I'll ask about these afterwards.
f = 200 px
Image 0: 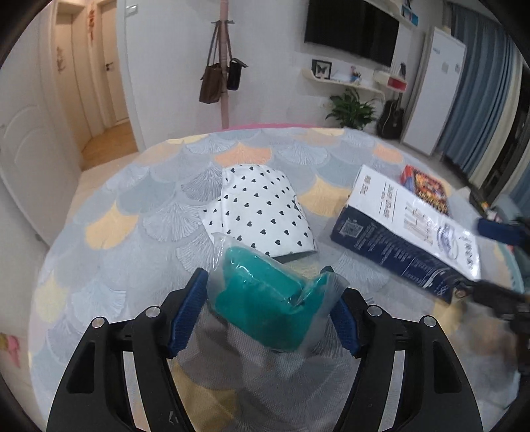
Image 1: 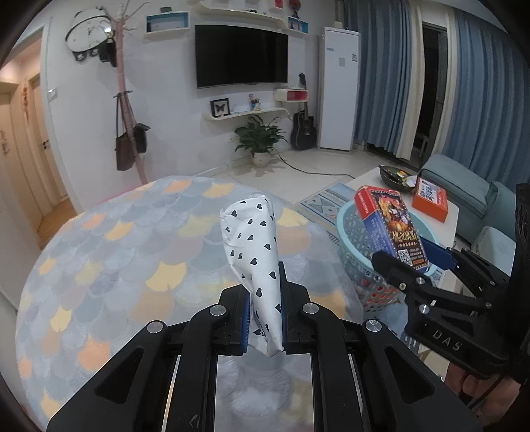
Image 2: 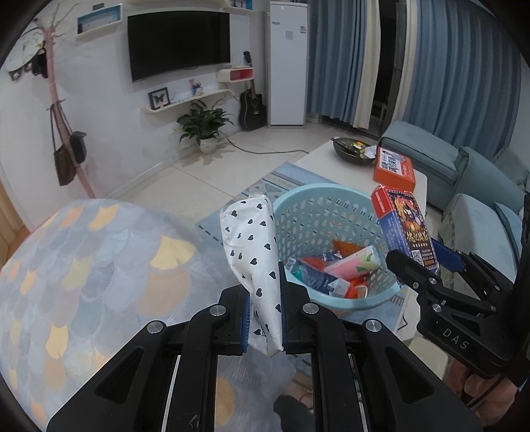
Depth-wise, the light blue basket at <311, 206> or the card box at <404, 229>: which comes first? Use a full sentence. From the camera's viewpoint, the closer of the light blue basket at <311, 206> and the card box at <404, 229> is the card box.
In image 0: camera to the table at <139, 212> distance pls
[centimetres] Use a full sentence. From the lens, the table at <139, 212> is about 15.9 centimeters away.
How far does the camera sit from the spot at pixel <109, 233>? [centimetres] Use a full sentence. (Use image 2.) In camera coordinates, the spot at pixel <109, 233> has a depth of 20.1 centimeters.
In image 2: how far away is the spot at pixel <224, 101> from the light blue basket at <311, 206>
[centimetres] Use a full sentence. The direct distance between the light blue basket at <311, 206> and the spot at pixel <224, 101> works out to 207.2 centimeters.
